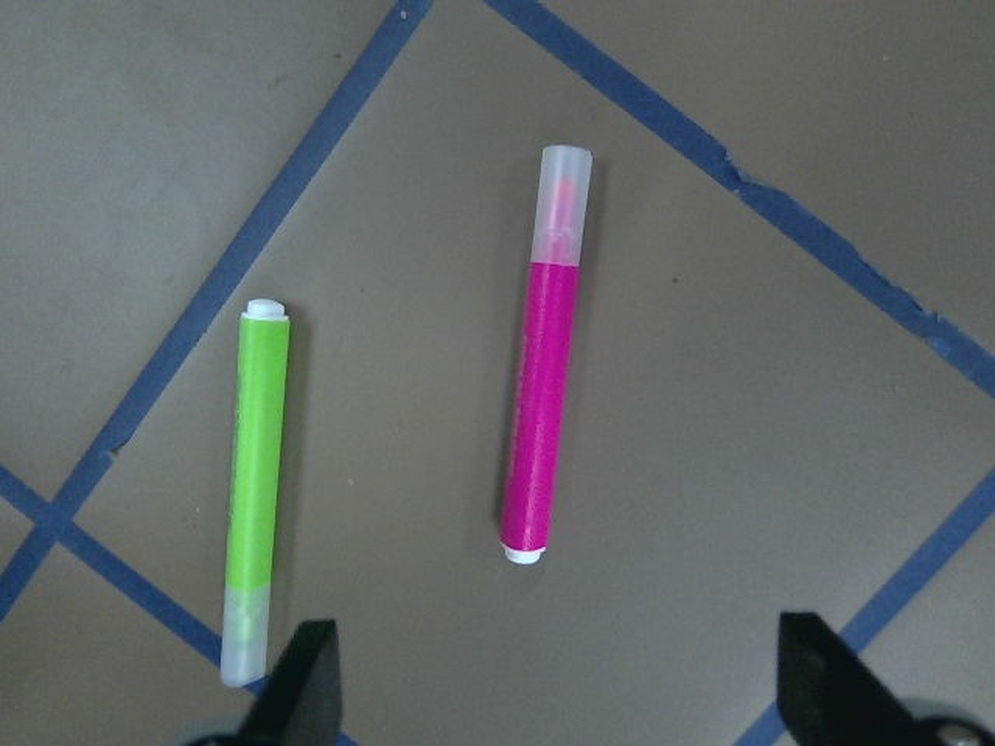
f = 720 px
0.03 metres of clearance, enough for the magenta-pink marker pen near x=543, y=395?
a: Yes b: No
a
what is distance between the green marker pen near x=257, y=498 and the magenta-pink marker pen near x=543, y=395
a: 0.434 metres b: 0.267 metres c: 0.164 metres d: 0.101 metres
d
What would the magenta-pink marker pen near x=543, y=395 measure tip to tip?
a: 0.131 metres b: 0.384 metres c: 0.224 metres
a
